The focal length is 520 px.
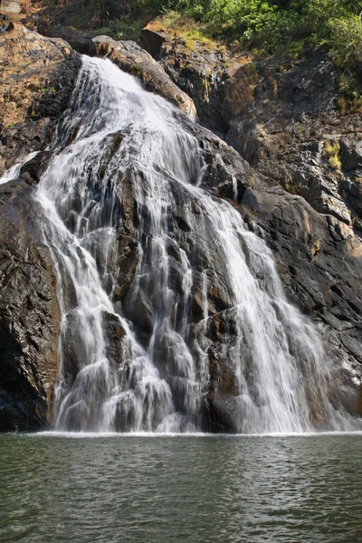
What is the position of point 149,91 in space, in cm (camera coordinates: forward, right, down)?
(2617, -158, -907)

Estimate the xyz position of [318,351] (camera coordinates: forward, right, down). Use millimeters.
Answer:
(15289, 4042, 2361)

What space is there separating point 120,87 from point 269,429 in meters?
18.8

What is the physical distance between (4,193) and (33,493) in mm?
12219

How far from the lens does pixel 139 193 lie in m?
17.0

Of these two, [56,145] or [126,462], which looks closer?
[126,462]

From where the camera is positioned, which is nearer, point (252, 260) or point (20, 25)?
point (252, 260)

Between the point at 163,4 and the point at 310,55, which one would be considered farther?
the point at 163,4

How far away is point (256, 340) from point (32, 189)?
9002mm

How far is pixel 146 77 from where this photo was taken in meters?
26.8

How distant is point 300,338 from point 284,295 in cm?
185

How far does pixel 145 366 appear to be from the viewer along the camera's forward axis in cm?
1361

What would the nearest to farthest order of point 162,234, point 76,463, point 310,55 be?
point 76,463 → point 162,234 → point 310,55

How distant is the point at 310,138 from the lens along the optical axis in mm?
24891

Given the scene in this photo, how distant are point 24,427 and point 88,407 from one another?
1.55m

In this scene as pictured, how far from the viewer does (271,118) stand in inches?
1053

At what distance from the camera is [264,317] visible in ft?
50.3

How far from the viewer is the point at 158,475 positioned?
23.6 feet

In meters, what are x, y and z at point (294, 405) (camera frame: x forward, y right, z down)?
(13.75, 3.01, 3.56)

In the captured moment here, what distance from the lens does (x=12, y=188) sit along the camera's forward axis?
17.1 metres

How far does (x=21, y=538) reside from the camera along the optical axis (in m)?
4.71

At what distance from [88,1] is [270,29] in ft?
53.5

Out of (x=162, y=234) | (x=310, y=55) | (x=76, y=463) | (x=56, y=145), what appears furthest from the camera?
(x=310, y=55)
